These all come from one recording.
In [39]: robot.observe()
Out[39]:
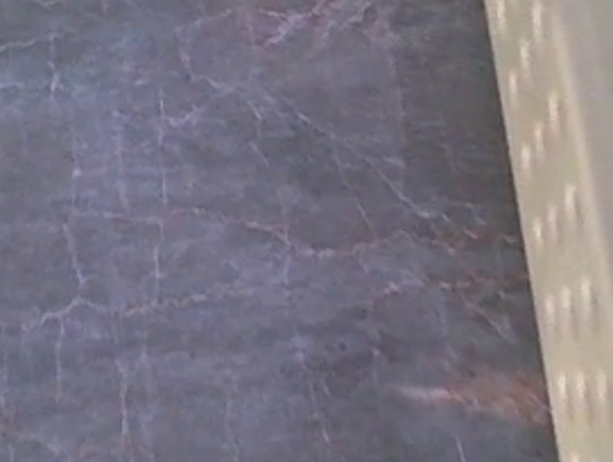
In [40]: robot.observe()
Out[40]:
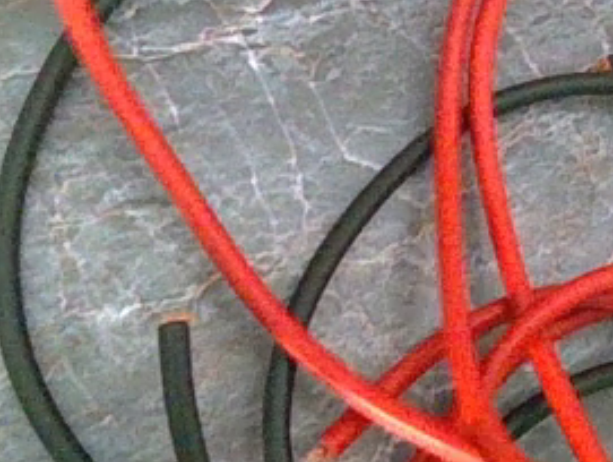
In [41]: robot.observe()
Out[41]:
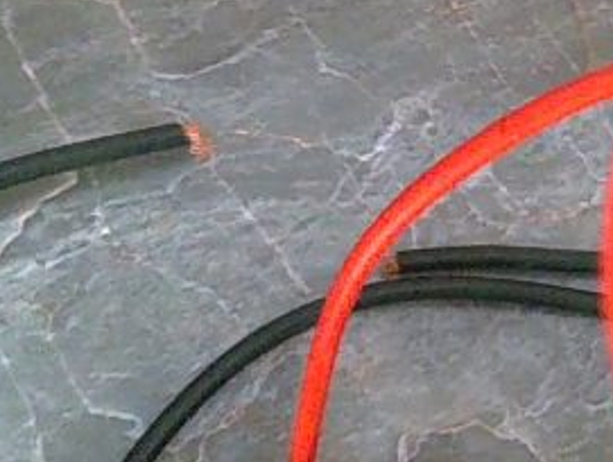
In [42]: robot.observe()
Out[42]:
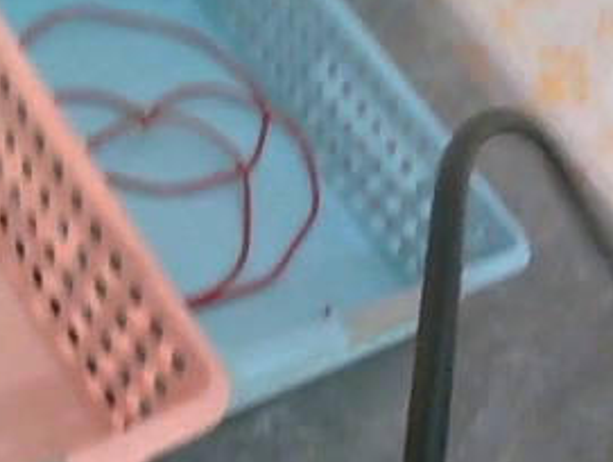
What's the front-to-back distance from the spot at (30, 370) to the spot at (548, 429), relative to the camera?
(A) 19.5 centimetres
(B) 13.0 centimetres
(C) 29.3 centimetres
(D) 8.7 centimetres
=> B
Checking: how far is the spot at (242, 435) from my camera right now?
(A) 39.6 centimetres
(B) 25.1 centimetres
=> A
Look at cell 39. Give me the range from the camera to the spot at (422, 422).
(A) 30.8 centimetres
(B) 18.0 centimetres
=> B
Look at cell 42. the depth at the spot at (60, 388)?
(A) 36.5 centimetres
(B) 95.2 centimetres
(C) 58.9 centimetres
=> A
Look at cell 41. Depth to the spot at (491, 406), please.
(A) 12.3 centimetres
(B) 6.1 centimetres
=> A
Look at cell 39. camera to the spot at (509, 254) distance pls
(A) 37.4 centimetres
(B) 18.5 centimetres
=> B
